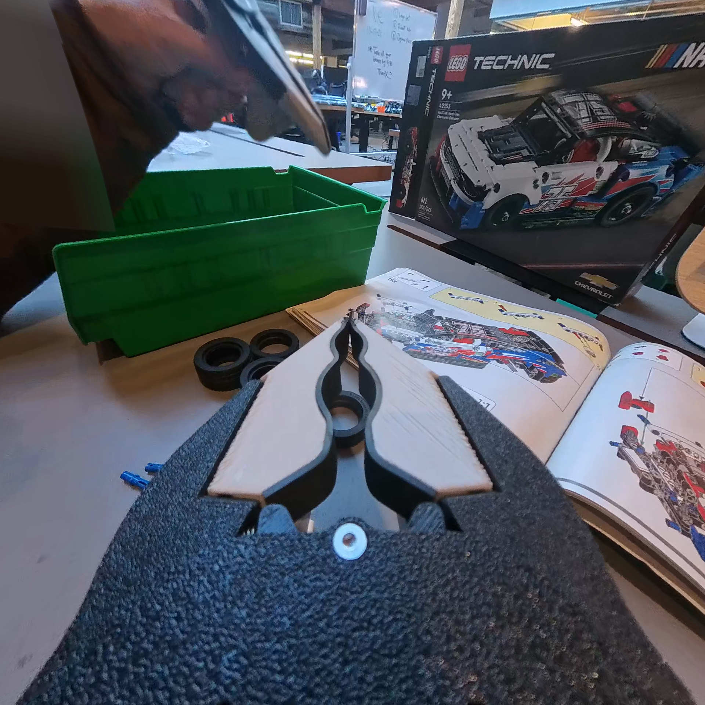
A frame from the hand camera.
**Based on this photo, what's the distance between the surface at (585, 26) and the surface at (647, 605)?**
Close to 21 in.

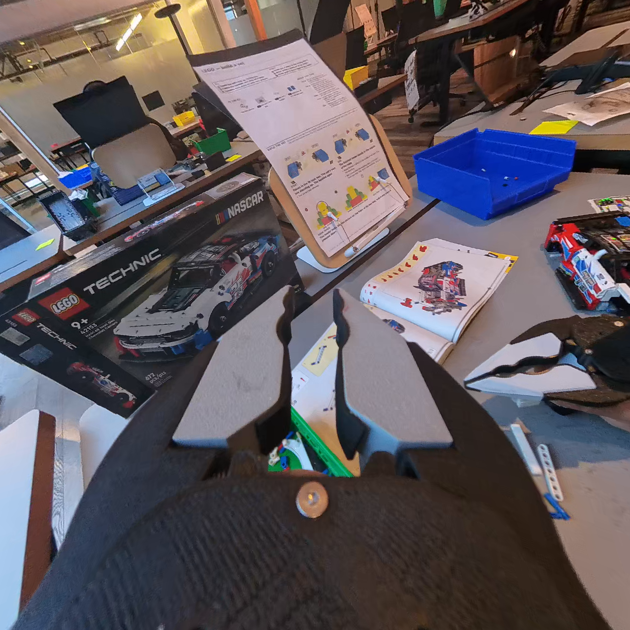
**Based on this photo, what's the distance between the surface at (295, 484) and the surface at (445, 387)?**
Close to 2 in.

